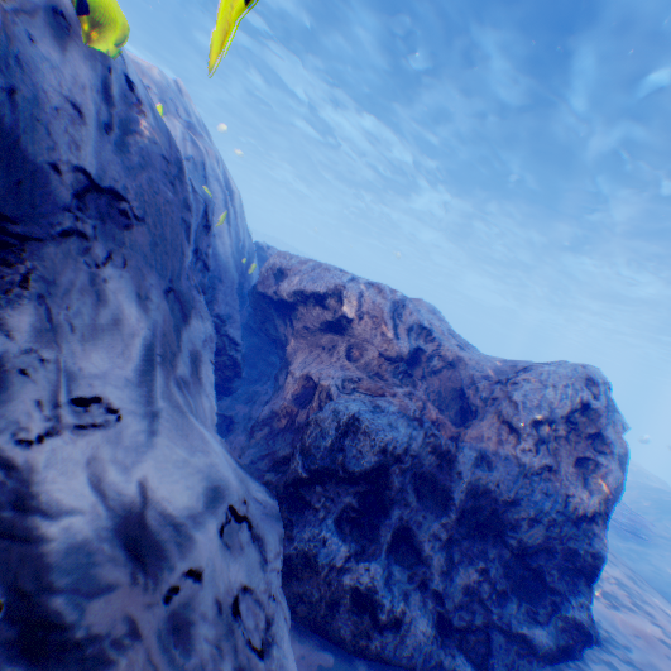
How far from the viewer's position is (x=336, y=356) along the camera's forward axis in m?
5.35

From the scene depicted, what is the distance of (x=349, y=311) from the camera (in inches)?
211

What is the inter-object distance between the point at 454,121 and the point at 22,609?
2161 cm

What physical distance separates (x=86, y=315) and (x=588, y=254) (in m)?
31.0

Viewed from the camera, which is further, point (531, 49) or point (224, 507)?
point (531, 49)

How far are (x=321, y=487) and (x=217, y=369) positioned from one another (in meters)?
3.20

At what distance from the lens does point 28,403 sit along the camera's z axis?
1.75m

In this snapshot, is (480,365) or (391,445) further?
(480,365)

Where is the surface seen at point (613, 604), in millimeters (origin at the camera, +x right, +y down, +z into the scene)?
(3736, 3648, 5575)

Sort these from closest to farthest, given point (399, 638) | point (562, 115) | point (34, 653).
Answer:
point (34, 653) → point (399, 638) → point (562, 115)

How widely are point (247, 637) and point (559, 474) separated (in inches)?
151

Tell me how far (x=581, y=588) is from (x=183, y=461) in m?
4.37

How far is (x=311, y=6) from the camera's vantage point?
15.7 m

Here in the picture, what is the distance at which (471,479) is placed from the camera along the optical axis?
165 inches

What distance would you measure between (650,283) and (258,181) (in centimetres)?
4025

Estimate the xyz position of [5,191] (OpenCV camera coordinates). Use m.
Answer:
(-1.79, -0.78, 2.11)

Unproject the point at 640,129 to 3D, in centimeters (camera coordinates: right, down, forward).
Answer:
(1029, -696, 1471)

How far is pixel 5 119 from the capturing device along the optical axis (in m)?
2.01

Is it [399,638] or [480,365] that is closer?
[399,638]

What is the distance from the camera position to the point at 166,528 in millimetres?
1793

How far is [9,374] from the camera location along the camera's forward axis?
1.75 m

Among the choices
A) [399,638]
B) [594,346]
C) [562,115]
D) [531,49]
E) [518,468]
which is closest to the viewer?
[399,638]

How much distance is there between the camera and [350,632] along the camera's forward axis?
337cm
